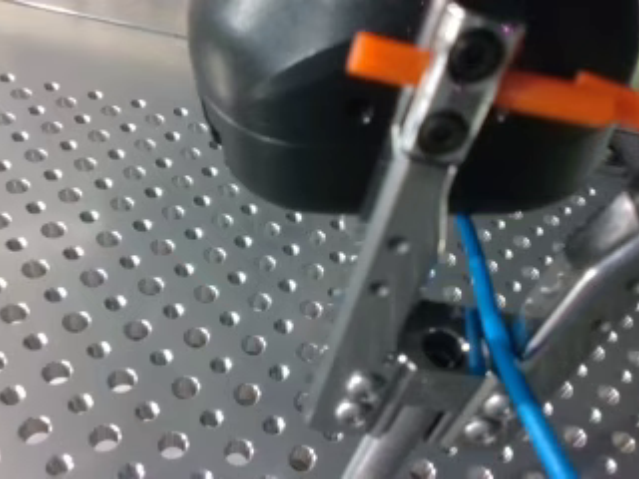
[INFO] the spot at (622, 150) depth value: 0.362 metres
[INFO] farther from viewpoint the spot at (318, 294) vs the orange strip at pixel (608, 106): the spot at (318, 294)
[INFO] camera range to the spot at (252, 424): 0.197 metres
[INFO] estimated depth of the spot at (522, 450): 0.209 metres
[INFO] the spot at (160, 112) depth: 0.300 metres
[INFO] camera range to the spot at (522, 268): 0.274 metres
